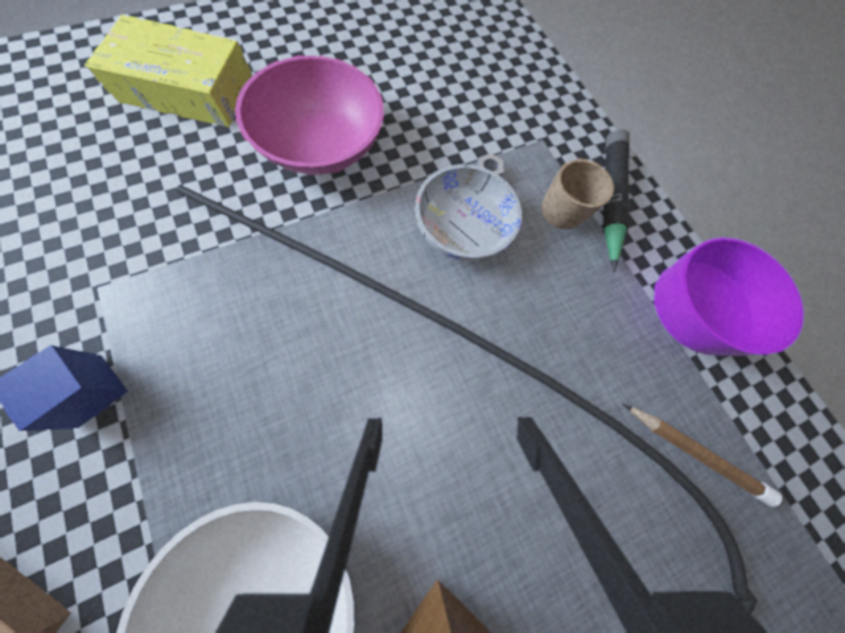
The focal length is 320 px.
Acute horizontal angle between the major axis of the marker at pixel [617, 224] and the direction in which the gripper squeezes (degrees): 78
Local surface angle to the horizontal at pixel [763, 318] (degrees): 81
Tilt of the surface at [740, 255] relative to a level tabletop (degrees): 82
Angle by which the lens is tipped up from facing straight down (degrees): 17
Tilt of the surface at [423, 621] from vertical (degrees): 0
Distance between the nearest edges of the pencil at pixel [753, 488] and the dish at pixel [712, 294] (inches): 2.3
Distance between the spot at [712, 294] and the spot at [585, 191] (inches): 4.7
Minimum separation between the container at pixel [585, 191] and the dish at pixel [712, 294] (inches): 2.5
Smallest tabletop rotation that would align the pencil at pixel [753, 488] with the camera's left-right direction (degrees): 33
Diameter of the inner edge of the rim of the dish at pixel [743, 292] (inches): 3.0
